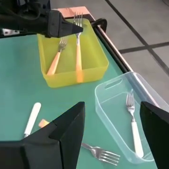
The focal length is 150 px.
- How far from the tips of my gripper is the white-handled fork at pixel [133, 127]?
- Approx. 302 millimetres
